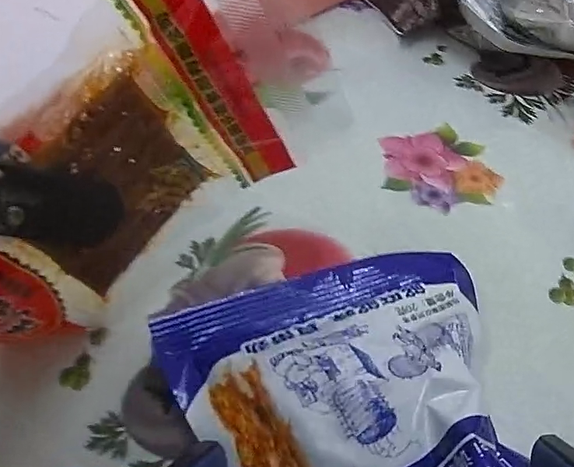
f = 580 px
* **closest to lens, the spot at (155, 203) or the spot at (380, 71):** The spot at (155, 203)
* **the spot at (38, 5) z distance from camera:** 0.385 m
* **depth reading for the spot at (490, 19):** 0.301 m
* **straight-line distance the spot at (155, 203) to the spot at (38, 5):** 0.306 m
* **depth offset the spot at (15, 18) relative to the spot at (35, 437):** 0.202 m
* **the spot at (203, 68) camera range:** 0.155 m
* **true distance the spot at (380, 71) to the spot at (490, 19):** 0.072 m
